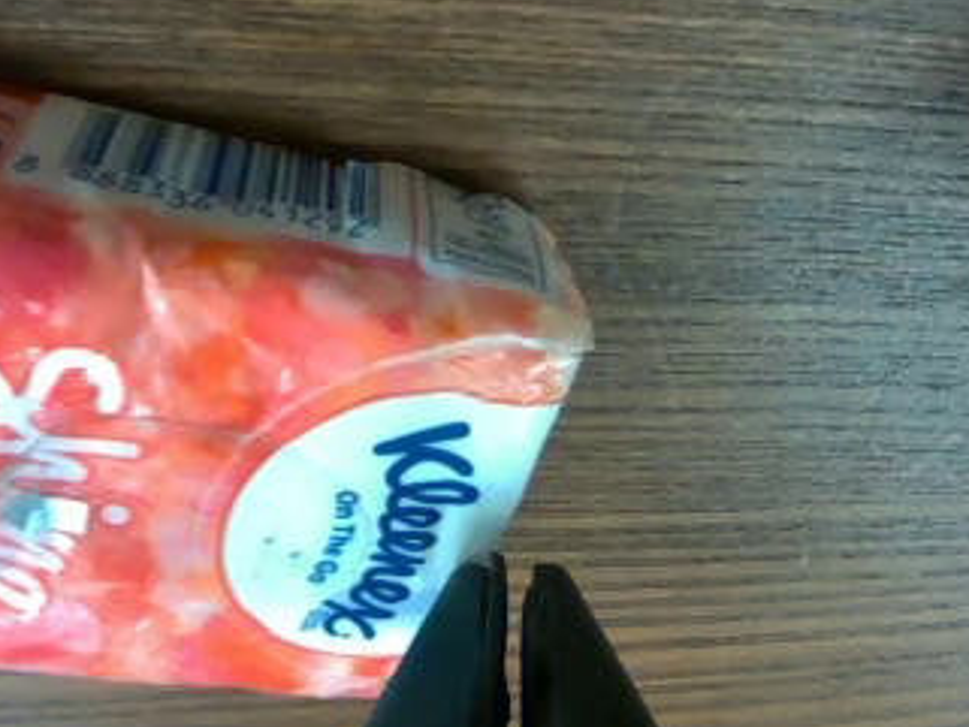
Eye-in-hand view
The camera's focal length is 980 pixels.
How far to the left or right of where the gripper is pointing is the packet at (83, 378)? 3.3 cm to the left.
